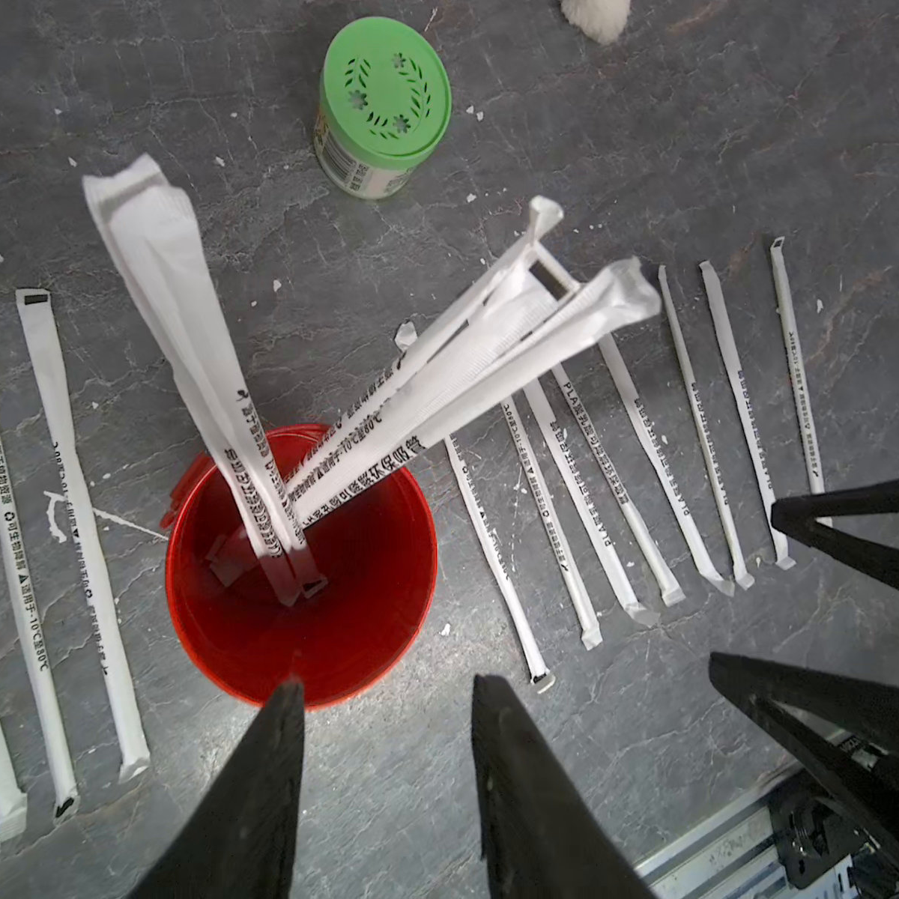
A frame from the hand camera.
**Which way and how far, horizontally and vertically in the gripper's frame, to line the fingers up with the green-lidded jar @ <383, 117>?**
left: 0.3 cm, then up: 10.5 cm

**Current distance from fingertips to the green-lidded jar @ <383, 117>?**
25.5 cm

